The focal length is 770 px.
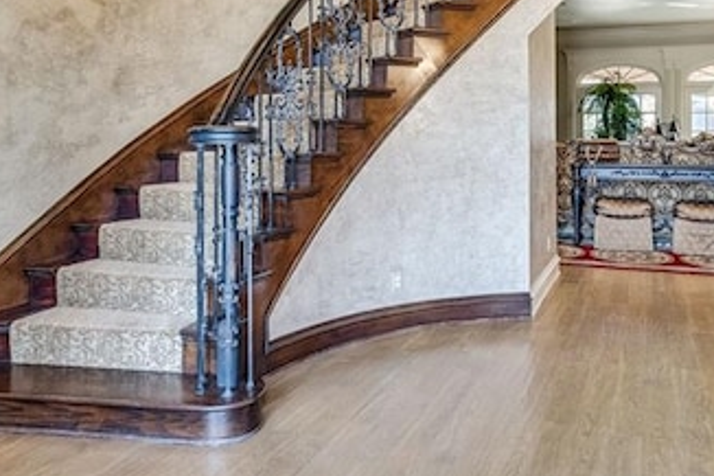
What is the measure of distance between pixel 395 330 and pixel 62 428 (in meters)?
1.97

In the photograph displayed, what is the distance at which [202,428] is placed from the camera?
3028 mm

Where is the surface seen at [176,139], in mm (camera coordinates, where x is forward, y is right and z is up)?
(4740, -1103, 615)

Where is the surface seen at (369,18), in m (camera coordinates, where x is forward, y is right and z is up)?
(4.30, 0.07, 1.26)

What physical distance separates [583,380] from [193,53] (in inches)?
117

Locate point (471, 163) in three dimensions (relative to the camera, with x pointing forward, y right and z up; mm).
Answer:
(4590, 700, 455)

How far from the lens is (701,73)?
12501mm

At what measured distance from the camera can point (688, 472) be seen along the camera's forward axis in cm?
264

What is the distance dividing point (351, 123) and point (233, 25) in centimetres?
137

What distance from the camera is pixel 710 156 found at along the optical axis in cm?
730

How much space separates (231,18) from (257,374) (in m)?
2.54

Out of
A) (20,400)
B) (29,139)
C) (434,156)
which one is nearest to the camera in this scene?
(20,400)

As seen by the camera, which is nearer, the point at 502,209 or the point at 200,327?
the point at 200,327

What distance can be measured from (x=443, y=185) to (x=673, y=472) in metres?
2.31

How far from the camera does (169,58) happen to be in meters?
4.62

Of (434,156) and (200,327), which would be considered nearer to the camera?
(200,327)

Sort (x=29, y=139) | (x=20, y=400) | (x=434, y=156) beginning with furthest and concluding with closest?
1. (x=434, y=156)
2. (x=29, y=139)
3. (x=20, y=400)

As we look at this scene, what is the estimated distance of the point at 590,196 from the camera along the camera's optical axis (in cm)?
773

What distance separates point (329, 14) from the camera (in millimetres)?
4614

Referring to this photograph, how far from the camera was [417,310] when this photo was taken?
463 centimetres

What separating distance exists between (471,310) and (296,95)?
5.52 feet

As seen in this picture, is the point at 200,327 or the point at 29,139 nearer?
the point at 200,327

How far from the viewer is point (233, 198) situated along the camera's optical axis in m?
3.07
